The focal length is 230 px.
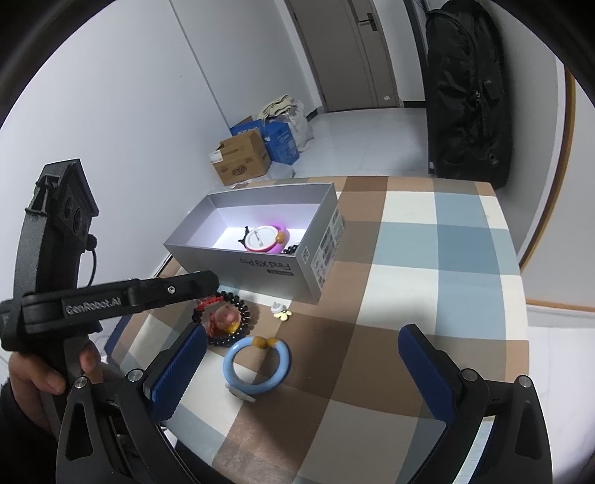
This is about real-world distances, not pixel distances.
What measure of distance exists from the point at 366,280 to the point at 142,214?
104.7 centimetres

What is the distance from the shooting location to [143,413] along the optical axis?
4.3cm

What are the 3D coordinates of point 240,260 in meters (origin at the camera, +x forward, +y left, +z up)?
(0.183, 0.051, -0.001)

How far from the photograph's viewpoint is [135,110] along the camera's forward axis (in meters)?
0.67

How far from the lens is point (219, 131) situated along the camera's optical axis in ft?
3.75

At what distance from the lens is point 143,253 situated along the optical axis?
0.88 metres

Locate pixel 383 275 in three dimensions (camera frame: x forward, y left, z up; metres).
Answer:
(0.195, -0.071, -0.015)

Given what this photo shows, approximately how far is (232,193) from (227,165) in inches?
38.00

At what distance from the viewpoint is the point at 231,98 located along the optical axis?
1164 mm

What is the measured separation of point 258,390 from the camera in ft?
0.48

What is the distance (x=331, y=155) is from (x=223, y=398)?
4.729 feet

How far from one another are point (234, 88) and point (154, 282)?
1.58 meters

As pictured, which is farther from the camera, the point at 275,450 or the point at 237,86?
the point at 237,86

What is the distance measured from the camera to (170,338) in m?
0.21

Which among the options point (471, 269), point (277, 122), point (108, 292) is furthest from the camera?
point (277, 122)

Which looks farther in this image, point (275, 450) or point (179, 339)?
point (275, 450)

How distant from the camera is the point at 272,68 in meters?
1.42
